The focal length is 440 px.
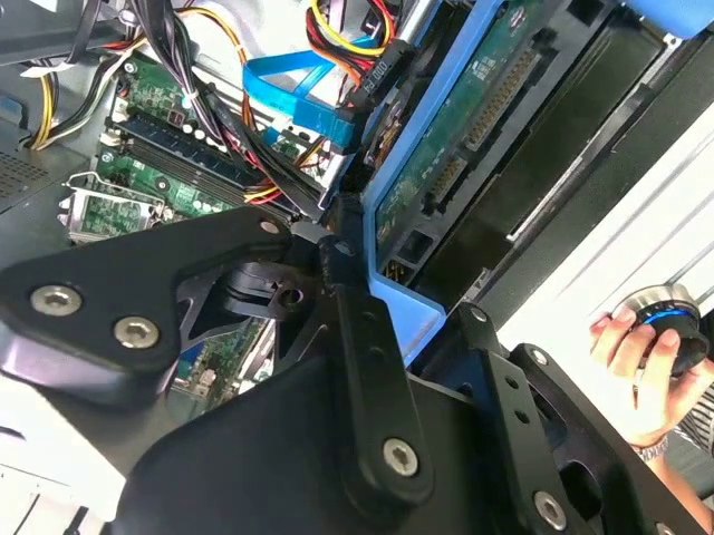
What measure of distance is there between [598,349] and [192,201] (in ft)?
1.251

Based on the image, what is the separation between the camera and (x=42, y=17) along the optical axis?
0.666 feet

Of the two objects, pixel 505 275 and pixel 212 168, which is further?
pixel 212 168

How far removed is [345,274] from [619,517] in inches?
2.84

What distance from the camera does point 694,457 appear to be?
5.636 feet

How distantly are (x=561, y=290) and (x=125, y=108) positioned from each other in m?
0.390

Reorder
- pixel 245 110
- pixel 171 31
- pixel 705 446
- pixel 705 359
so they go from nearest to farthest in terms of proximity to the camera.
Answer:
pixel 171 31 < pixel 245 110 < pixel 705 359 < pixel 705 446

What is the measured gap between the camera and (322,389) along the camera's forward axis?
0.076 metres

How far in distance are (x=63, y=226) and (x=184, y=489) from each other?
369mm

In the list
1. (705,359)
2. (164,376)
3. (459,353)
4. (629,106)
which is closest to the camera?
(164,376)

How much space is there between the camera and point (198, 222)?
96 mm

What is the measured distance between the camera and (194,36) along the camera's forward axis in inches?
11.81

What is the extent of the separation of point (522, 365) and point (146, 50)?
31.7 cm

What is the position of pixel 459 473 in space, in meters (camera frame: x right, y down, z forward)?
(0.017, 0.034, 0.072)

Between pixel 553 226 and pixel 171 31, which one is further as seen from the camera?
pixel 171 31

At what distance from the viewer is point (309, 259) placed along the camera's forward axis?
0.115 meters

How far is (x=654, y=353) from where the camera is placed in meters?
0.364

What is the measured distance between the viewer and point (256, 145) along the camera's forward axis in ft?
0.876

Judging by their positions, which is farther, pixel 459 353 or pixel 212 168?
pixel 212 168

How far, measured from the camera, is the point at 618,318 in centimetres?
40.0

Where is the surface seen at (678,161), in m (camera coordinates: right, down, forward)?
(0.254, -0.082, 0.343)

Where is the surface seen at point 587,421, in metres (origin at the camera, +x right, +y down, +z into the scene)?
(0.052, 0.035, 0.098)
